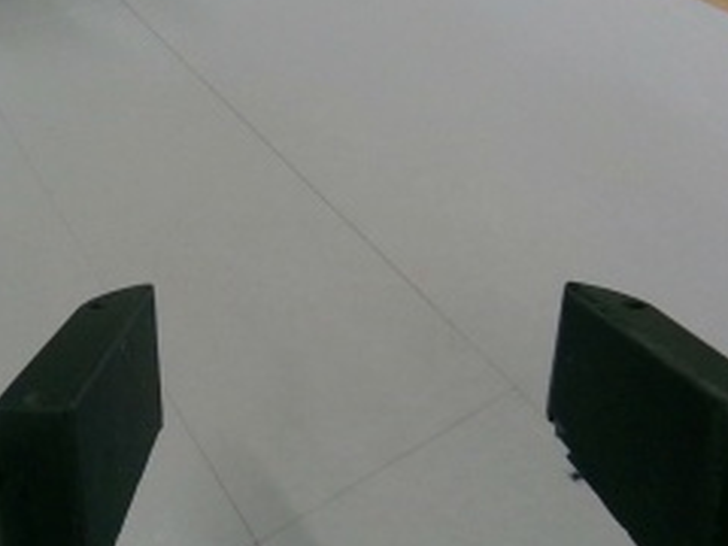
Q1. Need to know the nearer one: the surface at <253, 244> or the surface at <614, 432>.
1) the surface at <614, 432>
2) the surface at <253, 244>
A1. 1) the surface at <614, 432>

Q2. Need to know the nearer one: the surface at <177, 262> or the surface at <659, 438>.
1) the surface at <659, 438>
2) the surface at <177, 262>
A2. 1) the surface at <659, 438>

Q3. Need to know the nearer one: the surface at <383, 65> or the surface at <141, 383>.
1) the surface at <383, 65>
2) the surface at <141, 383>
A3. 2) the surface at <141, 383>

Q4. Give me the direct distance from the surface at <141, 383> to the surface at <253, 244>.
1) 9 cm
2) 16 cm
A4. 2) 16 cm

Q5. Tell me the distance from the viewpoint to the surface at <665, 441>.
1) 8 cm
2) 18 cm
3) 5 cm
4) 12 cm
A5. 1) 8 cm

